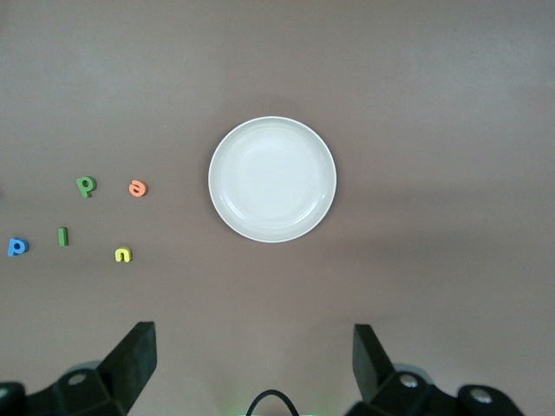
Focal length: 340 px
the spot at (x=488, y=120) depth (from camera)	53 centimeters
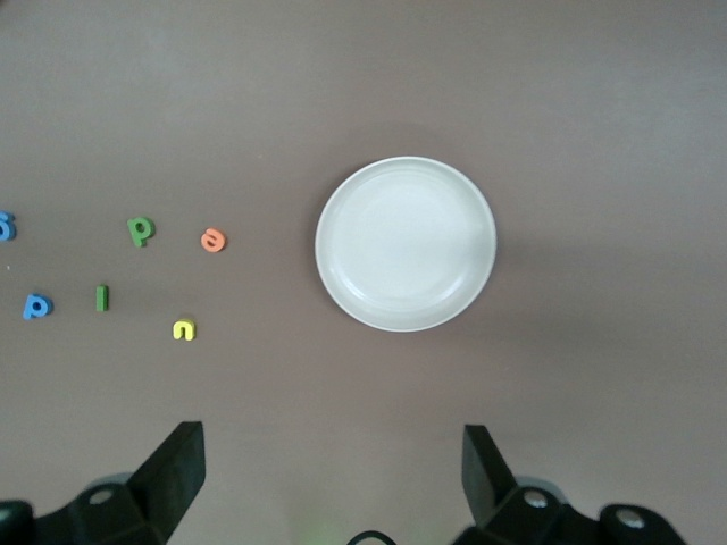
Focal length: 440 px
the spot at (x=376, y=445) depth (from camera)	58 centimeters
